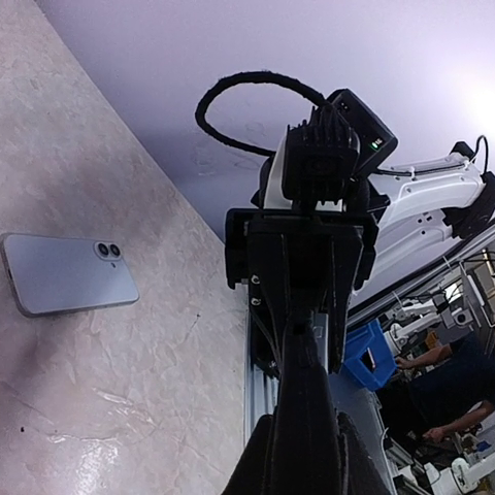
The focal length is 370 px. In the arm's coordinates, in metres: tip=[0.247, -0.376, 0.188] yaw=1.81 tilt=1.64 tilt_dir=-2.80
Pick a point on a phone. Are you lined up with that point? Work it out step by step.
Phone: pixel (59, 275)
Where the gripper would land if lowered straight down: below the picture
Gap right in the picture ≈ -0.096 m
Gap up in the picture ≈ 0.168 m
Picture right, in the arm's axes = (cos(yaw), sin(yaw)) = (cos(1.81), sin(1.81)) = (-0.237, 0.972)
Picture up, in the arm's axes = (-sin(yaw), cos(yaw)) = (-0.972, -0.237)
Move = gap right × picture right + gap up × picture up = -0.096 × (-0.237, 0.972) + 0.168 × (-0.972, -0.237) = (-0.141, -0.133) m
New position = tip + move = (0.247, -0.376) + (-0.141, -0.133) = (0.106, -0.509) m
Length of the move = √((-0.141)² + (-0.133)²) = 0.194 m
Lined up (within 0.02 m)? 0.194 ≥ 0.02, so no
